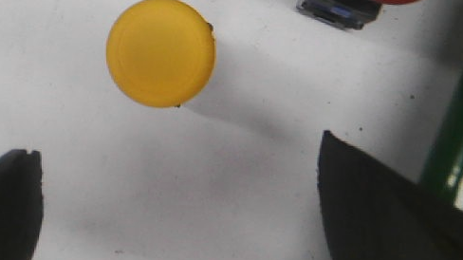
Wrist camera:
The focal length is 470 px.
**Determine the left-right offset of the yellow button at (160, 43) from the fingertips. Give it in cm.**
0.5 cm to the left

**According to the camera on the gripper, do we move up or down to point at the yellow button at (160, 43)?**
up

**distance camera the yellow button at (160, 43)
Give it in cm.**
16.0 cm

